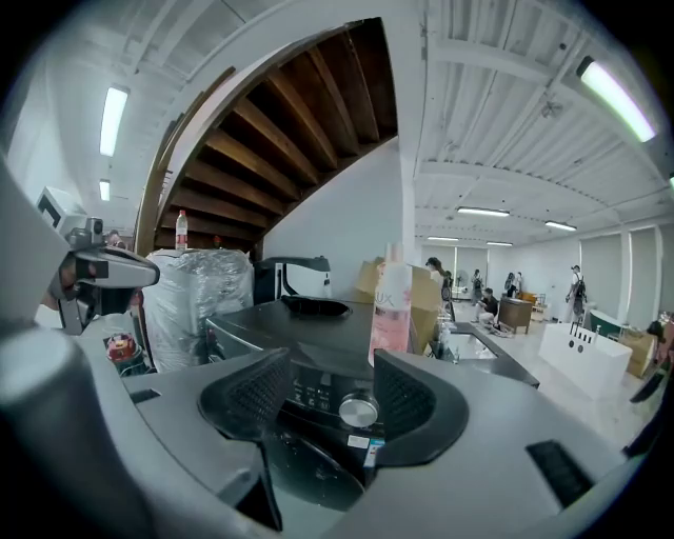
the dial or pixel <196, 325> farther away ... Pixel <196, 325>
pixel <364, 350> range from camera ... 0.3 m
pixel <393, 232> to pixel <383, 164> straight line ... 0.8 m
